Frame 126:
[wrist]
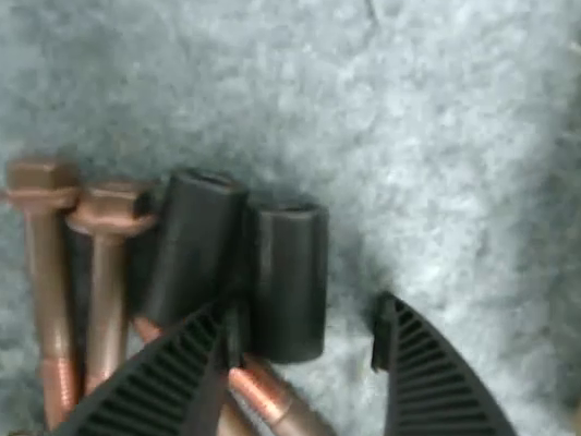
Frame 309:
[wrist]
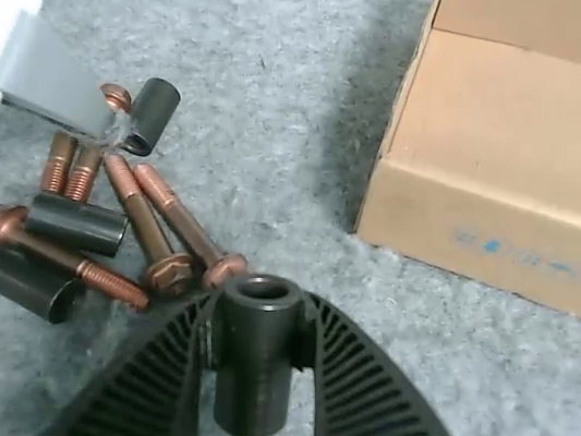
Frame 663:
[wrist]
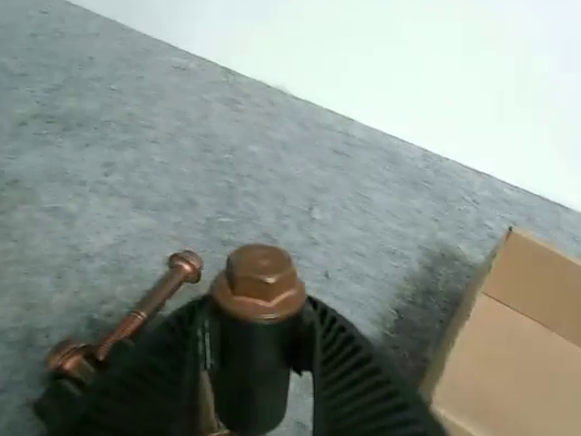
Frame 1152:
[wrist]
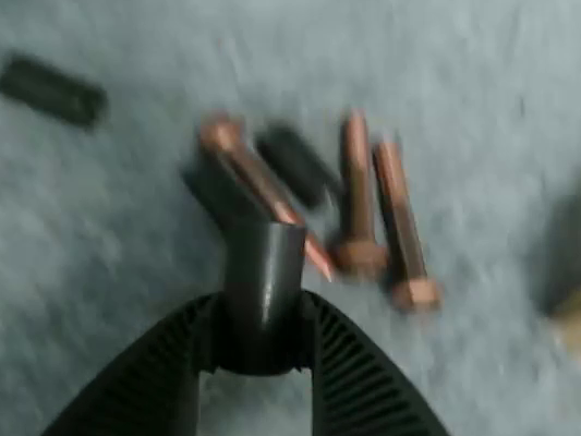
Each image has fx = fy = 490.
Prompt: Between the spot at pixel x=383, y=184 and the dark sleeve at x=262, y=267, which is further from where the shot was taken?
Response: The spot at pixel x=383, y=184

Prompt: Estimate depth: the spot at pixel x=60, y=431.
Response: 7.7cm

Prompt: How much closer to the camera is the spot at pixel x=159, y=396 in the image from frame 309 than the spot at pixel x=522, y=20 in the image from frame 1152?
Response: 17.5cm

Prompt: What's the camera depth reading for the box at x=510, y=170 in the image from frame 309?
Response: 21.6cm

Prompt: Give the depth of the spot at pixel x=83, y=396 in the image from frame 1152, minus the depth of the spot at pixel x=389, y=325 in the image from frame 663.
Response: -18.7cm

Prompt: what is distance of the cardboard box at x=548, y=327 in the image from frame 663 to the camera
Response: 29.8cm

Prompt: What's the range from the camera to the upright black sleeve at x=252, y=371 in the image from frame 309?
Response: 11.7cm

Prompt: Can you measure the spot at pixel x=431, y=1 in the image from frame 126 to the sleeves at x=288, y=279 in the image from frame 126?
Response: 6.7cm

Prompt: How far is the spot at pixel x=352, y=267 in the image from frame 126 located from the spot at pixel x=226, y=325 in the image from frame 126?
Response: 3.2cm

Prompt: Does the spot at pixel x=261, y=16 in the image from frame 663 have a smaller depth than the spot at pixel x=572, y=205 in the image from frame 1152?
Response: No

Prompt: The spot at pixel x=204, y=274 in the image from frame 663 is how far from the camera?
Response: 27.0cm

